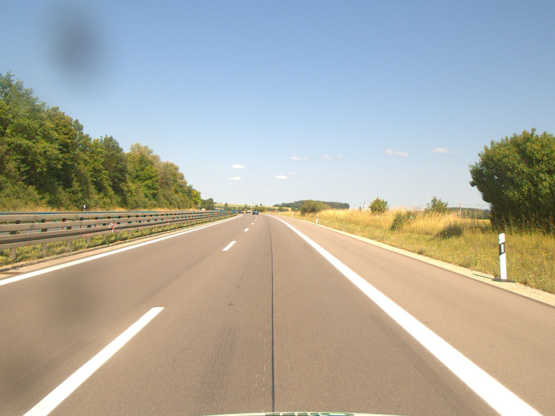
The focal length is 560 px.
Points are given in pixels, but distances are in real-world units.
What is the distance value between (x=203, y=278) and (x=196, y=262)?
11.5 feet

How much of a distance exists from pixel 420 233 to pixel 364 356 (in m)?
23.9

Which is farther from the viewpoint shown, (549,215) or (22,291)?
(549,215)

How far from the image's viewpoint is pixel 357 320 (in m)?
7.78

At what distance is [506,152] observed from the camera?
21.5 metres

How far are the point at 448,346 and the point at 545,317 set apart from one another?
236cm

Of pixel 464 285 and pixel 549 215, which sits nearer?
pixel 464 285

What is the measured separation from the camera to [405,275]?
13134 mm

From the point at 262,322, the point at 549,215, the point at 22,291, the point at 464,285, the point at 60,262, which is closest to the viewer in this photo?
the point at 262,322

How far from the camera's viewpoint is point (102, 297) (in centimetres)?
957

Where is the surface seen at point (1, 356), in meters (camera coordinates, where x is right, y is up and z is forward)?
(-2.77, -1.42, 5.64)

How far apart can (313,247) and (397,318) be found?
14.6 metres

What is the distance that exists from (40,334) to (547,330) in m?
6.36

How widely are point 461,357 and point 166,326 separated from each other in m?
3.62

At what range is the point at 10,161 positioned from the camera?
5654 cm

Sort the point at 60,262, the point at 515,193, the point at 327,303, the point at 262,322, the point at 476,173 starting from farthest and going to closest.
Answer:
1. the point at 476,173
2. the point at 515,193
3. the point at 60,262
4. the point at 327,303
5. the point at 262,322

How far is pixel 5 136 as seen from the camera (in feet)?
191

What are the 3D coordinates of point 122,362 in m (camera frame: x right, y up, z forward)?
(-1.54, -1.46, 5.57)

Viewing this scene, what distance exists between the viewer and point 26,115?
193 feet

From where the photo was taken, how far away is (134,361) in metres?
5.66

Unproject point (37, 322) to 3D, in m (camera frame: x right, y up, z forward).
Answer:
(-3.16, -1.43, 7.39)

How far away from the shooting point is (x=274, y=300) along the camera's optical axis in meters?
9.51
